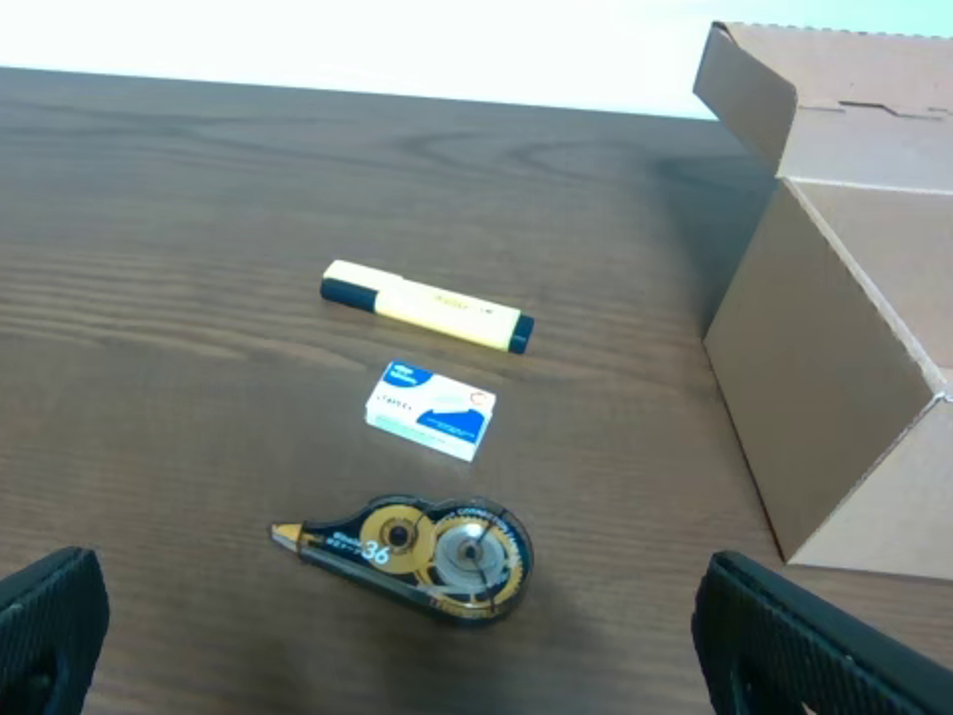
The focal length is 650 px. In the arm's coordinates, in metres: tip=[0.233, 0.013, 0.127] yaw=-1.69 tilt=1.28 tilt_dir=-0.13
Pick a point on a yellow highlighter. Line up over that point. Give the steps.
Yellow highlighter: at (358, 286)
Where the gripper would land: below the image
Offset right in the image ≈ -0.015 m
Offset up in the image ≈ 0.237 m
Image right, in the arm's axes = (cos(yaw), sin(yaw)) = (cos(-1.69), sin(-1.69)) = (-0.119, -0.993)
Image up, in the arm's axes = (-sin(yaw), cos(yaw)) = (0.993, -0.119)
Move = offset right * image right + offset up * image up = -0.015 * (-0.119, -0.993) + 0.237 * (0.993, -0.119) = (0.237, -0.013) m
Target = tip + move = (0.233, 0.013) + (0.237, -0.013) = (0.470, 0.000) m
Length of the move = sqrt(0.237^2 + (-0.013)^2) = 0.237 m
Lined up to begin with (within 0.02 m)? 0.237 >= 0.02, so no
